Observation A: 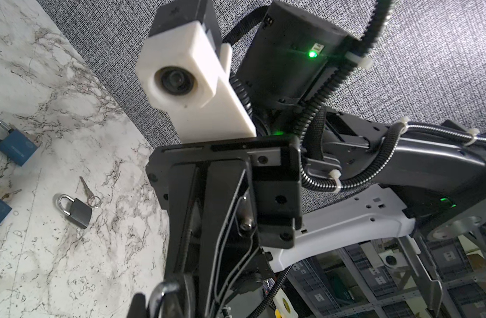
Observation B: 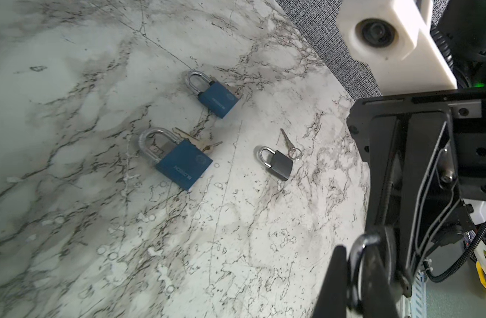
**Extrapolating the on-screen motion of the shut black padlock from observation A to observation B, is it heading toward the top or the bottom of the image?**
The top

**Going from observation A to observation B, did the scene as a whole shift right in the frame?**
Yes

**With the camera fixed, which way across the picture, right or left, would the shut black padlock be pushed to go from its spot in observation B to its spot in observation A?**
Left

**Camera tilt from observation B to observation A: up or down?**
Up

